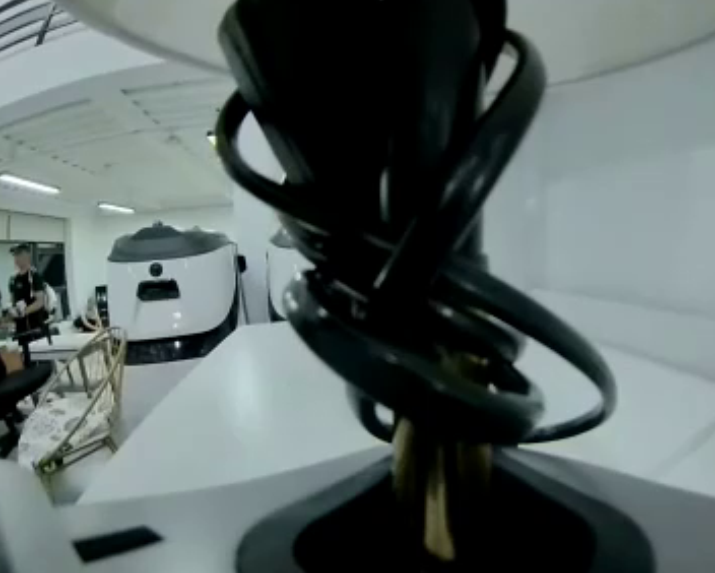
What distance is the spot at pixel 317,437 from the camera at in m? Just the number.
0.253
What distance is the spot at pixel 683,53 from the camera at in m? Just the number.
0.174
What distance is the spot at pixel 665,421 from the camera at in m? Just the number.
0.155
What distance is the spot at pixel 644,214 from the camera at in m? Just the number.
0.275
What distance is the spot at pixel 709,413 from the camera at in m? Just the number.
0.138
